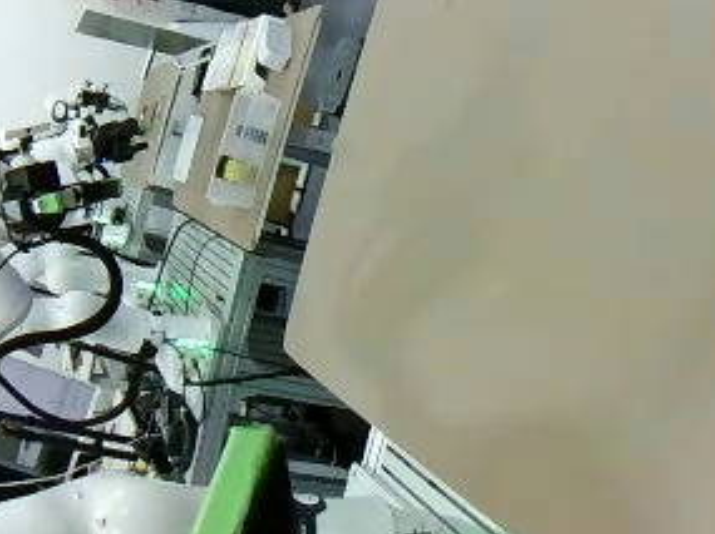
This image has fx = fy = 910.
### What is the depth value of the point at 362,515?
114.6 centimeters

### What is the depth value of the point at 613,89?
71.3 centimeters

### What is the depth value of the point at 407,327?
96.0 centimeters

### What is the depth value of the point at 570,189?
74.3 centimeters

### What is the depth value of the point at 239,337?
222.8 centimeters

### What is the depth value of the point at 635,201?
66.1 centimeters

